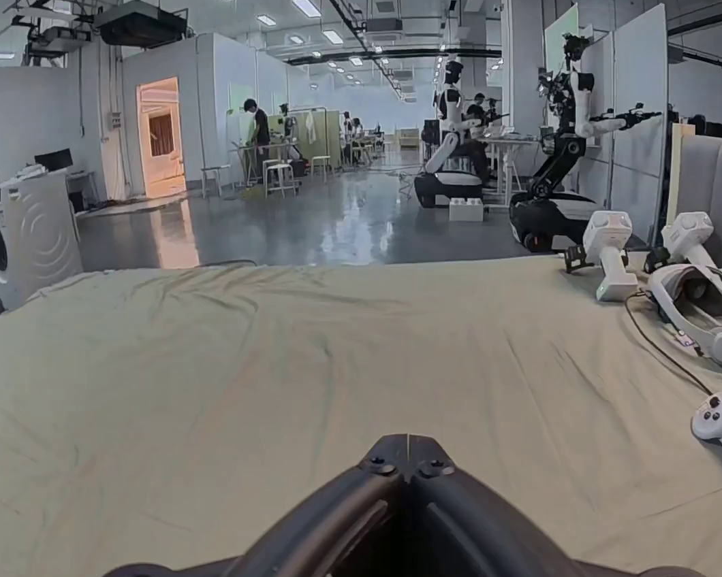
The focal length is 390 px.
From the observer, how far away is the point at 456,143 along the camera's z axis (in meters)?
3.72

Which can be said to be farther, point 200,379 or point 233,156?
point 233,156

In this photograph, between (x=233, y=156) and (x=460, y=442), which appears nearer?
(x=460, y=442)

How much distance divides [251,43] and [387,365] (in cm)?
818.2

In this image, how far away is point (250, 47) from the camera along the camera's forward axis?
658.2 centimetres

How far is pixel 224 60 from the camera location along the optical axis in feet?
19.97

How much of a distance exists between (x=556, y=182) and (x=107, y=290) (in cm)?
259.8

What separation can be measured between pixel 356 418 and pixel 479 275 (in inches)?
20.98

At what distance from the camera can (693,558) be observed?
199 mm

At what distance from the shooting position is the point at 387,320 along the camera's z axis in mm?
707

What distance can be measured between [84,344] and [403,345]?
64.4cm

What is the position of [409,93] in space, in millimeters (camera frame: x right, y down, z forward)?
(811, -3589, 6490)

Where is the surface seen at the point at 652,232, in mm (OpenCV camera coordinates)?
(2001, -376, 2141)

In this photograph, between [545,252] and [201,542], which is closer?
[201,542]

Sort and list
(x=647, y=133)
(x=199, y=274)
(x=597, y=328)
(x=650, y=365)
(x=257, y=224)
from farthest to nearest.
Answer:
(x=257, y=224) → (x=647, y=133) → (x=199, y=274) → (x=597, y=328) → (x=650, y=365)

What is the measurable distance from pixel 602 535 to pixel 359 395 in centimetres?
33.9

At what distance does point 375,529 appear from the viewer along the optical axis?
0.231 ft

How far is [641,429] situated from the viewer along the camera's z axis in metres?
0.36

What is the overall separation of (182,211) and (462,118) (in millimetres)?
3909

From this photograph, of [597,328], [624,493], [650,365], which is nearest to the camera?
[624,493]

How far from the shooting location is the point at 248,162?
6.62 meters

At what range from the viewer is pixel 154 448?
420 millimetres

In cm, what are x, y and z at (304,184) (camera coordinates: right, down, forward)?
(-93.5, -165.9, 603.1)
